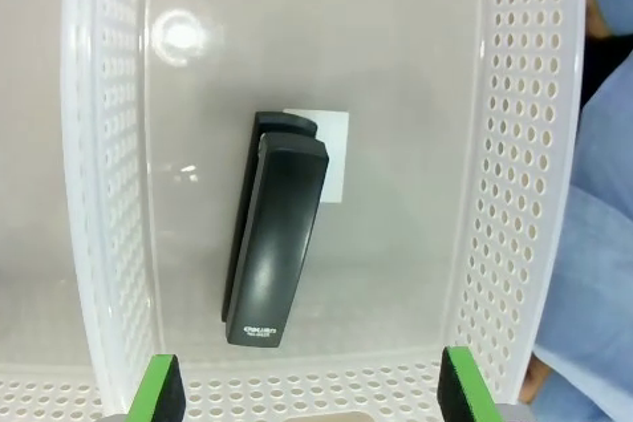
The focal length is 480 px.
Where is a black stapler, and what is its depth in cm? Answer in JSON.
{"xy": [275, 246], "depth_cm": 21.6}
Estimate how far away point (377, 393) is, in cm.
26.9
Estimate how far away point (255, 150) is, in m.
0.235
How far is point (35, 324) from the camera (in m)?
0.254
